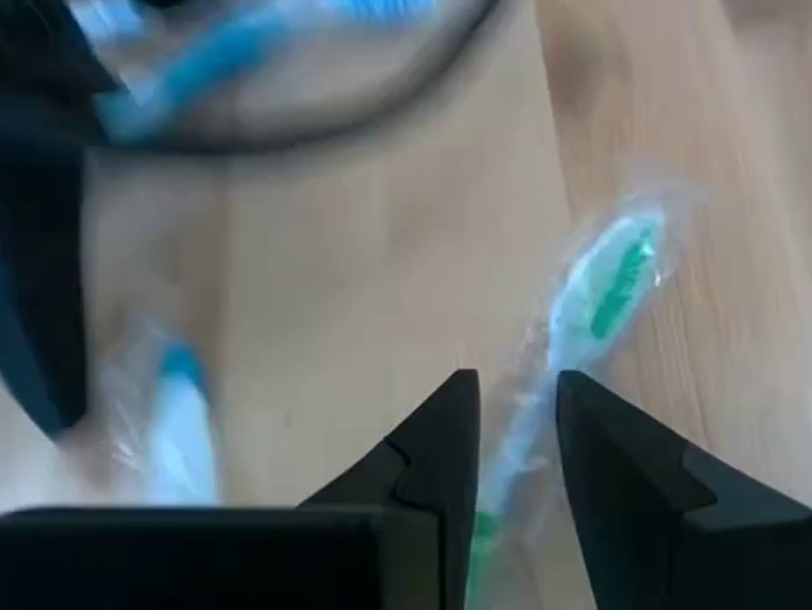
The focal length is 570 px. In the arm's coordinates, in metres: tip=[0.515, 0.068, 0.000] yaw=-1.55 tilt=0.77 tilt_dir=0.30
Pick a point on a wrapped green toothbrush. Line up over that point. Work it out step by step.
Wrapped green toothbrush: at (596, 294)
Going straight down, the gripper lands at: (525, 399)
Gap right in the image ≈ 0.016 m
Gap up in the image ≈ 0.021 m
Image right, in the arm's axes = (cos(yaw), sin(yaw)) = (cos(-1.55), sin(-1.55)) = (0.021, -1.000)
Image up, in the arm's axes = (-sin(yaw), cos(yaw)) = (1.000, 0.021)
Move = gap right * image right + gap up * image up = 0.016 * (0.021, -1.000) + 0.021 * (1.000, 0.021) = (0.021, -0.016) m
Target = tip + move = (0.515, 0.068) + (0.021, -0.016) = (0.536, 0.052) m
Distance to move = sqrt(0.021^2 + (-0.016)^2) = 0.026 m
Already lined up (within 0.02 m)? 0.026 >= 0.02, so no
